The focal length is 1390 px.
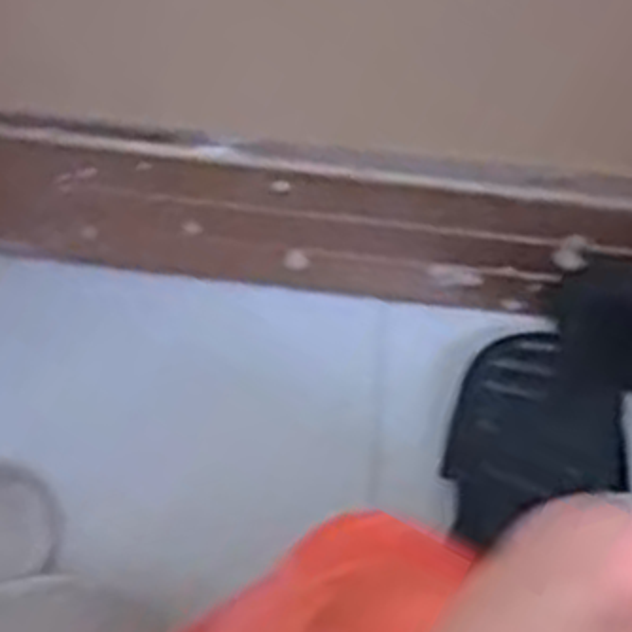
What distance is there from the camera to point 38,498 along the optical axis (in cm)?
81.3

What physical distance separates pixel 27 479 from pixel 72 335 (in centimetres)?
15.0

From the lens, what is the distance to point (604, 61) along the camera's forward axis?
92.6cm

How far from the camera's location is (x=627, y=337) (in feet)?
2.95

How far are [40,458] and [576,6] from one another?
45.5cm

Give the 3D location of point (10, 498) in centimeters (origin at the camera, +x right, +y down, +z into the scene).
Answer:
(-17.9, 10.7, 80.7)

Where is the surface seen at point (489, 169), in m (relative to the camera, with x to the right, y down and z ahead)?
(0.111, -0.095, 0.908)

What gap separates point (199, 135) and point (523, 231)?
21.7 cm

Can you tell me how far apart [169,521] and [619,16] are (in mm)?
437

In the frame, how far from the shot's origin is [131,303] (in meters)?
0.96

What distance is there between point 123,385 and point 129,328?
4.4 centimetres

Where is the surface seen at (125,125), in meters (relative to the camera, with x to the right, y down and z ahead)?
(-0.121, -0.121, 0.872)

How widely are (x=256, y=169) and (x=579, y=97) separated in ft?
0.74

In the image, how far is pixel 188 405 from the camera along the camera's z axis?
0.93 metres

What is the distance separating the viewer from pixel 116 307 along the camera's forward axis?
95.8 centimetres

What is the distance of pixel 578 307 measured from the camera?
931 mm

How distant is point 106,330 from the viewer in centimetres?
94.9

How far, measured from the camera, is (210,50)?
2.940 ft
